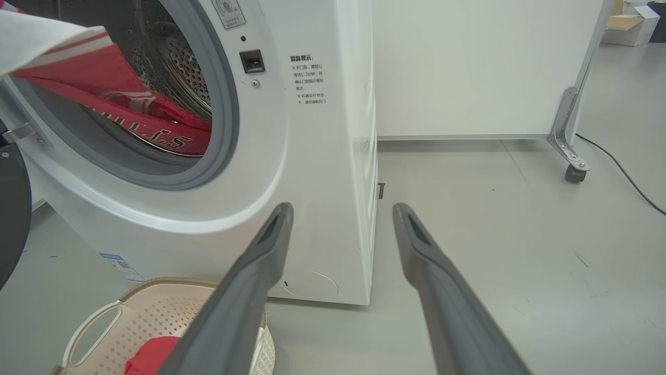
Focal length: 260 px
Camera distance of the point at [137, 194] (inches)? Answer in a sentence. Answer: The range from the camera to the point at [137, 194] is 14.2 in.
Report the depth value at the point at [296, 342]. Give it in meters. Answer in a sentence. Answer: The depth of the point at [296, 342] is 0.425 m.
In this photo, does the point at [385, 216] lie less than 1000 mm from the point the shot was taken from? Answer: Yep.
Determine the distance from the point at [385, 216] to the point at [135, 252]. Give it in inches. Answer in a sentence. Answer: The point at [385, 216] and the point at [135, 252] sit about 20.1 in from each other.
